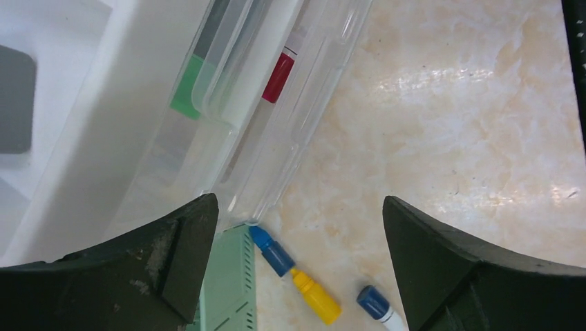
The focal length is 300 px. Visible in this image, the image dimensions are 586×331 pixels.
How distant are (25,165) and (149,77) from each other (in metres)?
0.078

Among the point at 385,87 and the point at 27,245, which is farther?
the point at 385,87

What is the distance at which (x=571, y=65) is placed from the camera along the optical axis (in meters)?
0.235

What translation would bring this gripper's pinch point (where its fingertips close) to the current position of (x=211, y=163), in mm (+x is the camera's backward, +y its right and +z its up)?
(-41, -55, 20)

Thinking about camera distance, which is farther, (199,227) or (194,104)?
(194,104)

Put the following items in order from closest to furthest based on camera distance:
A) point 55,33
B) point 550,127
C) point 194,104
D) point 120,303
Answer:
point 120,303, point 55,33, point 194,104, point 550,127

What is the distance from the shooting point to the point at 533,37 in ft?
0.799

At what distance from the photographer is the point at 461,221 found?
0.258 m

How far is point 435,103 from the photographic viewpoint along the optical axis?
26.6cm

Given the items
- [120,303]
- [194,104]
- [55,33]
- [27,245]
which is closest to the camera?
[120,303]

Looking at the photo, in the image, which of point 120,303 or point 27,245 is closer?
point 120,303

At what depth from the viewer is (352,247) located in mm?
287

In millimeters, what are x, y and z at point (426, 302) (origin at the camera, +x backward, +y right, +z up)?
(-98, 43, -46)

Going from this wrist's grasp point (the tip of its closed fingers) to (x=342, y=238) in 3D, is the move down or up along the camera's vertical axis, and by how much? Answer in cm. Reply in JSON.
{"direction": "down", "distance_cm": 5.1}

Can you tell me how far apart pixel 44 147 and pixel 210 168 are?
0.275 ft

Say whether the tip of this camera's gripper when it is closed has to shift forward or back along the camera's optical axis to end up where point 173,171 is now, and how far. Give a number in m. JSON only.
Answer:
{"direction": "forward", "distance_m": 0.023}

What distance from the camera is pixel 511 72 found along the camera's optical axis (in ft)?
0.813

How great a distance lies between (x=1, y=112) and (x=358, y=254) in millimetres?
266

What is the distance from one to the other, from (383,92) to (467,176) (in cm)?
10.5

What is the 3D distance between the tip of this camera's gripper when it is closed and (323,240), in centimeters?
15.9

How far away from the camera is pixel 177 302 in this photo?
0.333ft

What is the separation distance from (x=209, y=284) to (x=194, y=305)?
0.437ft

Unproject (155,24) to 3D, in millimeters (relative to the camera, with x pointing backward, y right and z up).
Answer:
(-97, -47, 46)

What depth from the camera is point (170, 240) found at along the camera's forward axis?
0.317 ft

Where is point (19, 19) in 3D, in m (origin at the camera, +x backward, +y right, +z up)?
(-0.132, -0.124, 0.065)

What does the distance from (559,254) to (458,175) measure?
96mm

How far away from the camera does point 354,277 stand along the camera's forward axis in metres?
0.286
